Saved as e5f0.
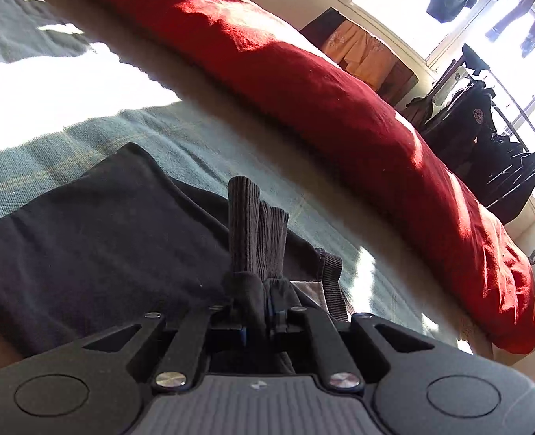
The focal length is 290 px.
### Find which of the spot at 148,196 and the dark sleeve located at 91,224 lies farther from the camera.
spot at 148,196

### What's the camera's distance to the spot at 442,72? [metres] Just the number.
1.694

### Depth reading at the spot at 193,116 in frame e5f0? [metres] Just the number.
0.338

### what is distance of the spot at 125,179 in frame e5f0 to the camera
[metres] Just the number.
0.194

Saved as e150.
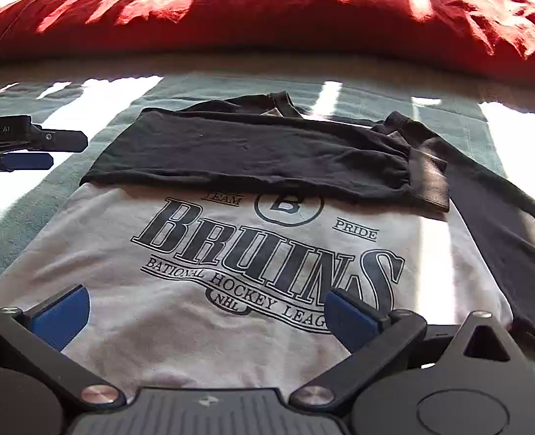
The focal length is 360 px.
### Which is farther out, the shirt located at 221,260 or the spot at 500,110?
spot at 500,110

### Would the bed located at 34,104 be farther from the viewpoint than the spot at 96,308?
yes

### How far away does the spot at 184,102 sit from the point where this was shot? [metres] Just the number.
0.529

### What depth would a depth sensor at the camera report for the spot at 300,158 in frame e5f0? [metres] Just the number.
0.436

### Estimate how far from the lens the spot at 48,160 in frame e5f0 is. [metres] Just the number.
0.169

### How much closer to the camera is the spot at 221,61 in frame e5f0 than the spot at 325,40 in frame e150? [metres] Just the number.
0.193

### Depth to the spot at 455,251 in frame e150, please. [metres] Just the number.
0.291

